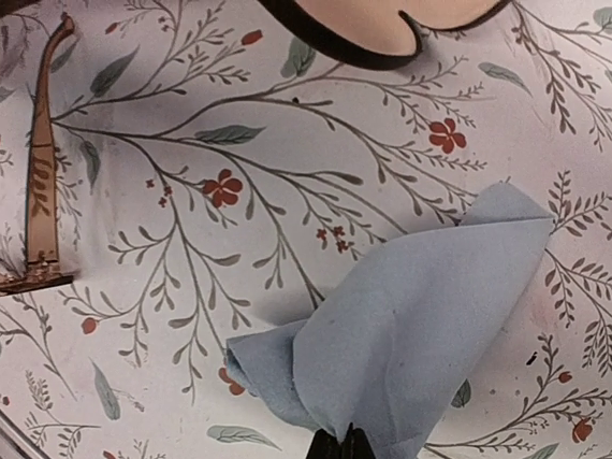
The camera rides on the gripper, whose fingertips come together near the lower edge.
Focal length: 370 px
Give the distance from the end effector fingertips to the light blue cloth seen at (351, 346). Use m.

0.029

